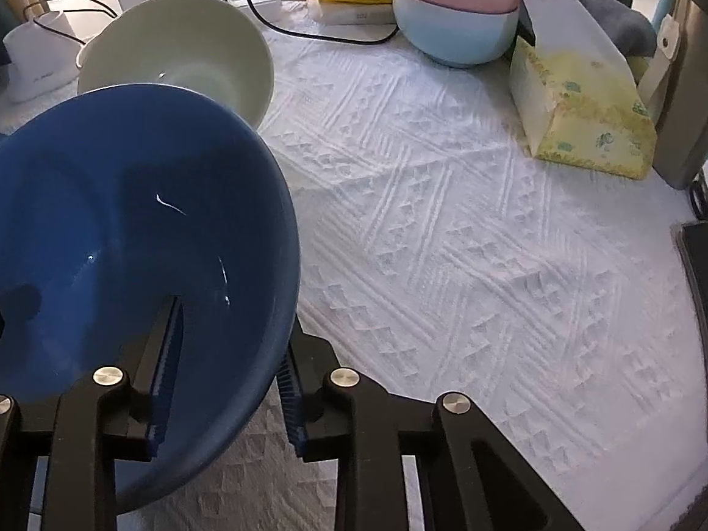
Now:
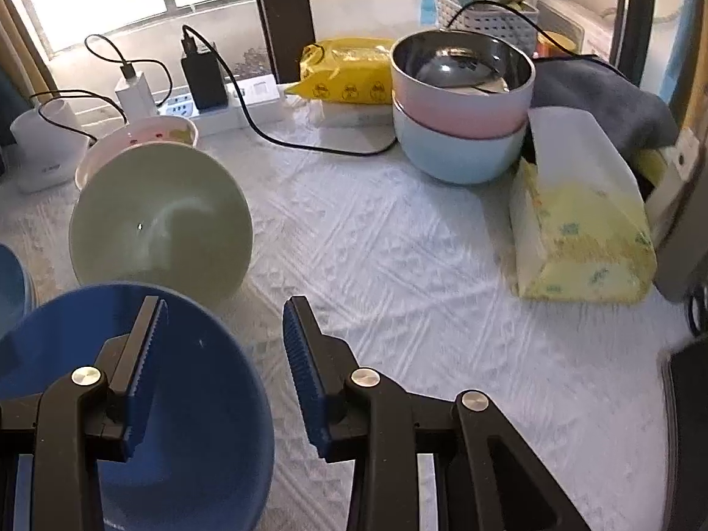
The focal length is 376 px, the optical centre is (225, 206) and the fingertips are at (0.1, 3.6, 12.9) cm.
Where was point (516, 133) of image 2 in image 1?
[512, 13]
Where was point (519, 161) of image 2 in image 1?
[516, 43]
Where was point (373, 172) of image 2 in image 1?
[375, 56]
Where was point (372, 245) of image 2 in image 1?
[383, 109]
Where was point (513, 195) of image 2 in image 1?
[512, 77]
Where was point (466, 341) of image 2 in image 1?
[490, 190]
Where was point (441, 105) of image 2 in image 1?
out of view
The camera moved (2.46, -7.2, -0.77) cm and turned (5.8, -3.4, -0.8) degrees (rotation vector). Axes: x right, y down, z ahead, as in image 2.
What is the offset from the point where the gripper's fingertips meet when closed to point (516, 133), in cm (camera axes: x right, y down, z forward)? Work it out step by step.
Match in image 1: (512, 13)
Lens distortion: too large to triangulate
Estimated depth: about 20.5 cm
Right of the camera: about 20.8 cm
Down from the camera: about -5.2 cm
Offset = (right, down, depth) - fingertips = (20.8, -5.2, 20.5) - (0.1, 3.6, 12.9) = (20.7, -8.8, 7.6) cm
Would closing now pinch that exact spot? no
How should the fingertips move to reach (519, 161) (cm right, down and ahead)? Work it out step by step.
Match in image 1: (516, 43)
Lens distortion: too large to triangulate
Estimated depth: about 23.1 cm
Right of the camera: about 23.6 cm
Down from the camera: about -3.6 cm
Offset = (right, down, depth) - fingertips = (23.6, -3.6, 23.1) - (0.1, 3.6, 12.9) = (23.5, -7.2, 10.2) cm
Would closing now pinch that exact spot? no
